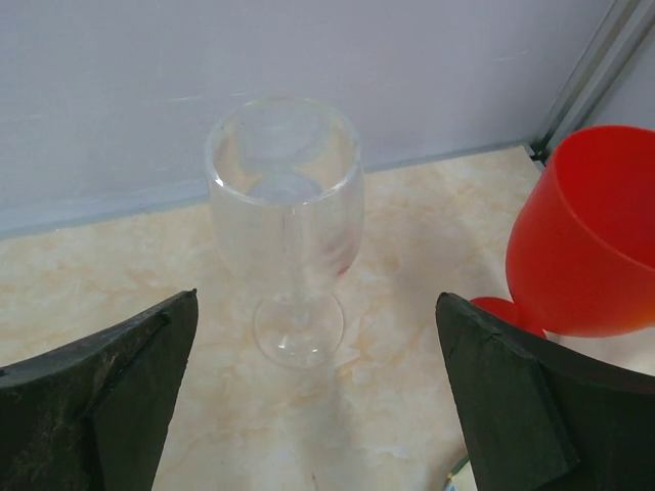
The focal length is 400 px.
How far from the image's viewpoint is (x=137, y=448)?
0.339 ft

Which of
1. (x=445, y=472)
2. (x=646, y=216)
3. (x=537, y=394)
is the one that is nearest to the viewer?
(x=537, y=394)

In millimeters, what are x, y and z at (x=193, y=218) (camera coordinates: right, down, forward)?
(-116, -27, 348)

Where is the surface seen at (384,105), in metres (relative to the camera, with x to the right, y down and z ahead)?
(0.051, -0.127, 0.356)

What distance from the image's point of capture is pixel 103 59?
26.7 centimetres

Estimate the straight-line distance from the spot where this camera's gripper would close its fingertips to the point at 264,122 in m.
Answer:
0.07

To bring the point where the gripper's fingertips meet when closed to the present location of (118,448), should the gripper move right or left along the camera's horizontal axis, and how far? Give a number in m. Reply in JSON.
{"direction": "left", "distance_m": 0.046}

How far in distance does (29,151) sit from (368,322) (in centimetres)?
29.3

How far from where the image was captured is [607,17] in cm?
33.1

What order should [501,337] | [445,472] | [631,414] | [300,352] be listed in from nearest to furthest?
1. [631,414]
2. [501,337]
3. [445,472]
4. [300,352]

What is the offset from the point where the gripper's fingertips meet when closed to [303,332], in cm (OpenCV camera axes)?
(-1.4, 4.2, 14.6)

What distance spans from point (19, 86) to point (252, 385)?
256mm

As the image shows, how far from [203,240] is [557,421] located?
0.30 meters

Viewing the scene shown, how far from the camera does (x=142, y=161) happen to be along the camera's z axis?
0.34 meters

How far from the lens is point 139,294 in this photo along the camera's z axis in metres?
0.31

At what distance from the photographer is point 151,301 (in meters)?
0.30

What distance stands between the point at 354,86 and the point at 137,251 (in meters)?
0.23

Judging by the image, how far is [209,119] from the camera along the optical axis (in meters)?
0.32

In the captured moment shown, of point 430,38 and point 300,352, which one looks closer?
point 300,352

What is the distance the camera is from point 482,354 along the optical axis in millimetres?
111

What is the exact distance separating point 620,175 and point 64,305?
36.2 centimetres

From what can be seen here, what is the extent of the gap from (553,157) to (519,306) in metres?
0.09

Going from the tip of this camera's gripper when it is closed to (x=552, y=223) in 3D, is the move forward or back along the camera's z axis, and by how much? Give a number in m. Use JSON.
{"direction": "forward", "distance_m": 0.019}

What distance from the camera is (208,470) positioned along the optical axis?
244mm

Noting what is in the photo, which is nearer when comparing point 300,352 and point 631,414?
point 631,414

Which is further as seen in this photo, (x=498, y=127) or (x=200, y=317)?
(x=498, y=127)

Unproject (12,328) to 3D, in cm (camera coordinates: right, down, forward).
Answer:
(-22.9, 5.8, 28.8)
